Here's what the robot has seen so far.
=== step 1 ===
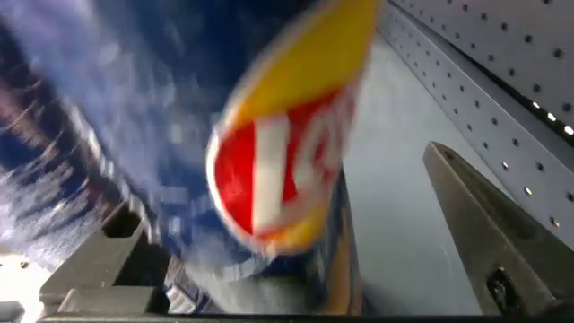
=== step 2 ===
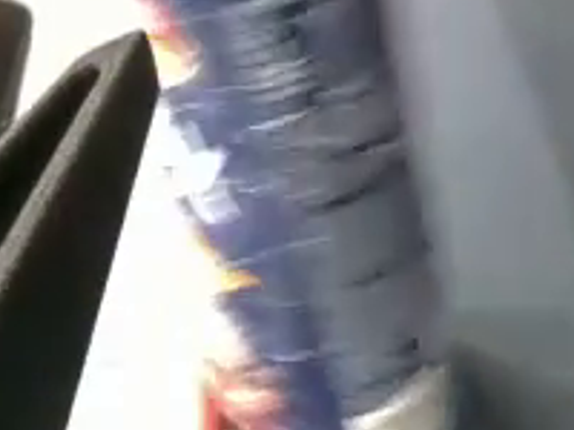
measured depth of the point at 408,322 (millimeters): 214
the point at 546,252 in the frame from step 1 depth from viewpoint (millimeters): 72
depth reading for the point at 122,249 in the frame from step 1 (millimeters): 76
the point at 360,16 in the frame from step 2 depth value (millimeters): 154
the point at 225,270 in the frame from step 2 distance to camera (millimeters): 194
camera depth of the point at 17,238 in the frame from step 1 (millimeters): 100
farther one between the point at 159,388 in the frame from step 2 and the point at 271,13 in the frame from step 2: point at 159,388 in the frame from step 2
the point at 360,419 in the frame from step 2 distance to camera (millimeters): 231
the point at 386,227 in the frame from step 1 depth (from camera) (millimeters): 232
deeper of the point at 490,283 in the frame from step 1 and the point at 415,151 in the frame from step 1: point at 415,151 in the frame from step 1
